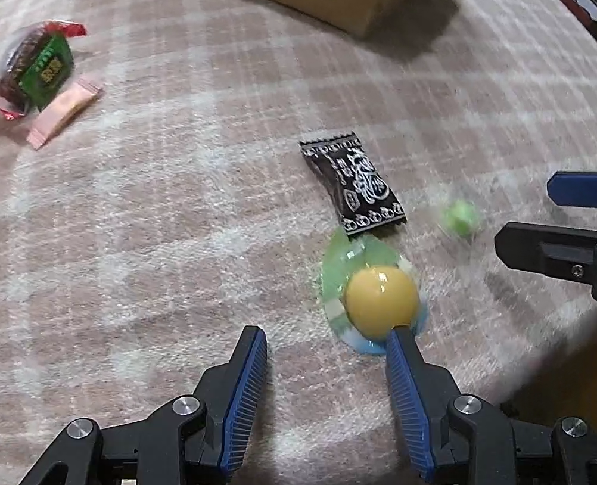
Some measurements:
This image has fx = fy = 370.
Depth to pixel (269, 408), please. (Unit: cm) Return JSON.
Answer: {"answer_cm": 12.0}
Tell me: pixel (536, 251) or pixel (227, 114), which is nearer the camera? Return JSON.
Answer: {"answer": "pixel (536, 251)"}
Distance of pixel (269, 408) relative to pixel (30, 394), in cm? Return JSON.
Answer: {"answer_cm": 9.7}
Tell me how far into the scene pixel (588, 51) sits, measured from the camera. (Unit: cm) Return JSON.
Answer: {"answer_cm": 27.0}
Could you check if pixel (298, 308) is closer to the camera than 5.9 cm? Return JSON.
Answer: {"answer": false}
